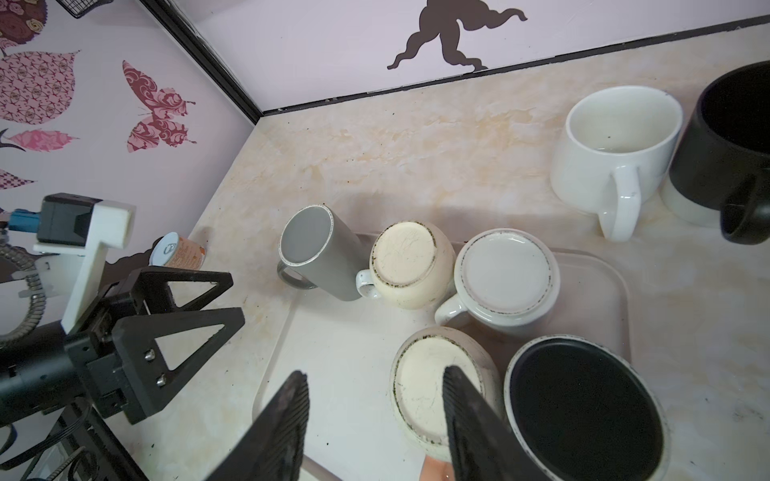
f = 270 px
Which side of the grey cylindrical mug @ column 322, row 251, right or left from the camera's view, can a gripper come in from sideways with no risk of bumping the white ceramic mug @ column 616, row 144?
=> left
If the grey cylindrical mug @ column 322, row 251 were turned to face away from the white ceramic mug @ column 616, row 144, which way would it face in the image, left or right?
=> left
